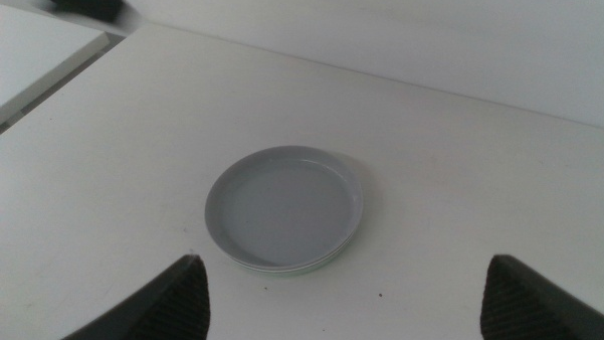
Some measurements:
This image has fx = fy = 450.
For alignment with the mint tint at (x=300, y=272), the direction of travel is left.
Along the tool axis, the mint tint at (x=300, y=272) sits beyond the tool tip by 0.327m.
